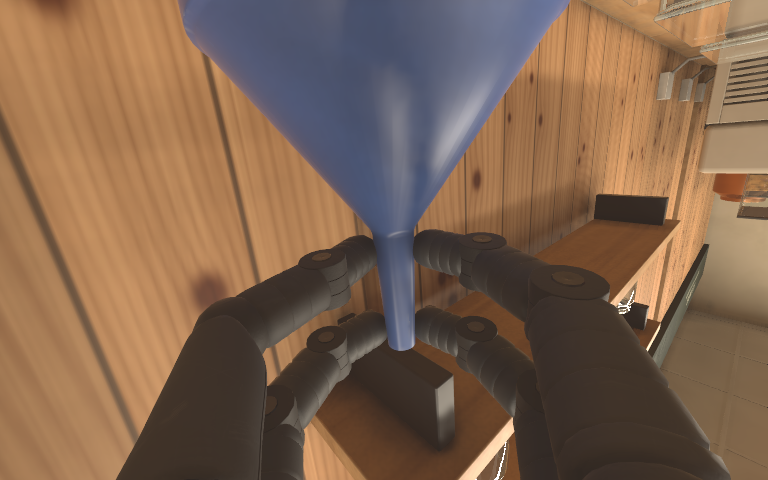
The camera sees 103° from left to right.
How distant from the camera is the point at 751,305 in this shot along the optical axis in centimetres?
298.5

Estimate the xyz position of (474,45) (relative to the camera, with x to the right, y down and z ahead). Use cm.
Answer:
(2.1, -4.4, 7.0)

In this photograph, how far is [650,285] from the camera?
157.5cm

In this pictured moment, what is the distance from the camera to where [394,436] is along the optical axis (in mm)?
244

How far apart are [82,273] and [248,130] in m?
0.14

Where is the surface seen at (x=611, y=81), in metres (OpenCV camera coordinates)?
(0.542, -0.377, 0.734)

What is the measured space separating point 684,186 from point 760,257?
233.1cm

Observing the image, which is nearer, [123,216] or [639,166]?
[123,216]

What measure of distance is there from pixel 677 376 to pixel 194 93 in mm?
3598

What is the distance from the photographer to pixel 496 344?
0.11m

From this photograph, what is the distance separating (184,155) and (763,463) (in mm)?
3188

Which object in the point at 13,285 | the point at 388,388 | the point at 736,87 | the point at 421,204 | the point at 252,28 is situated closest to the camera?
the point at 252,28

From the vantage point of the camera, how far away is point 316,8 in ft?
0.20

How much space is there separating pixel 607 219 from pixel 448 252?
31.79 inches

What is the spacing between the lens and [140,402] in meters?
0.21

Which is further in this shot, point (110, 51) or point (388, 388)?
point (388, 388)

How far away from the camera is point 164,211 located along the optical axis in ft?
0.66

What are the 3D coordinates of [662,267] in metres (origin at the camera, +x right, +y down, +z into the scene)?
(1.563, 0.154, 1.729)

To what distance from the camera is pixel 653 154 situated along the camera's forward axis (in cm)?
113.3

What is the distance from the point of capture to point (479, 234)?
112 mm

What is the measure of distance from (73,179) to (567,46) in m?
0.72

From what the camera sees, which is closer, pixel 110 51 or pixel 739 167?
pixel 110 51

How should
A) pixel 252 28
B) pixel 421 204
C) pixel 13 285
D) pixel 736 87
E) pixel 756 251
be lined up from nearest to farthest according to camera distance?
pixel 252 28 < pixel 421 204 < pixel 13 285 < pixel 736 87 < pixel 756 251
